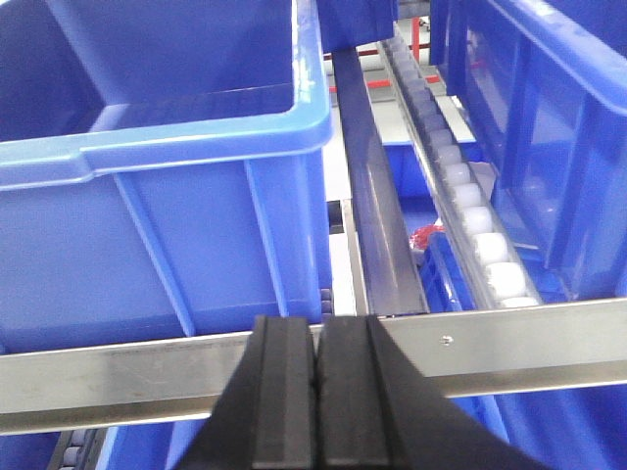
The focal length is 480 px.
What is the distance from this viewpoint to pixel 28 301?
310mm

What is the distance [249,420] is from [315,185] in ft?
0.675

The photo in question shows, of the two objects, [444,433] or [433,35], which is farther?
[433,35]

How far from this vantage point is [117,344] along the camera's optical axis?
0.327m

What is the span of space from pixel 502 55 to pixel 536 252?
0.547 ft

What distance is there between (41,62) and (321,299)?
1.581 feet

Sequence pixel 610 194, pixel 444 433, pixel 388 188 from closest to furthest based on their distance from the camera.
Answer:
pixel 444 433 → pixel 610 194 → pixel 388 188

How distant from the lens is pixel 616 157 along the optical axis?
0.873 feet

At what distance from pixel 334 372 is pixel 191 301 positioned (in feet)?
0.801

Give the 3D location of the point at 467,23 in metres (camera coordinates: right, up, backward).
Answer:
(0.160, 0.200, -0.502)

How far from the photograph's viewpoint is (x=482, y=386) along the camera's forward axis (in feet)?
1.172

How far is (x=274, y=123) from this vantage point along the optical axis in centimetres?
23.3

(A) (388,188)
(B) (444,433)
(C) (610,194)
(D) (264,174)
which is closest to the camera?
(B) (444,433)

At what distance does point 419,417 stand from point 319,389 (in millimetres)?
21

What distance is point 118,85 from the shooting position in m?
0.682

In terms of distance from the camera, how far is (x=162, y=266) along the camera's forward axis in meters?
0.288

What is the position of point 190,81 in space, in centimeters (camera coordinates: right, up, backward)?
(-16.9, 19.2, -68.1)

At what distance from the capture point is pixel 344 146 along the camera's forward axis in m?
0.525

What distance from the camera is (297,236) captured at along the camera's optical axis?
0.941ft

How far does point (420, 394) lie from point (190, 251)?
227 mm

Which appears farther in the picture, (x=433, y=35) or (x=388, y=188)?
(x=433, y=35)

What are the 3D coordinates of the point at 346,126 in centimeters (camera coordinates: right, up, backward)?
(3.9, 10.5, -55.2)

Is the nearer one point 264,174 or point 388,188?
point 264,174
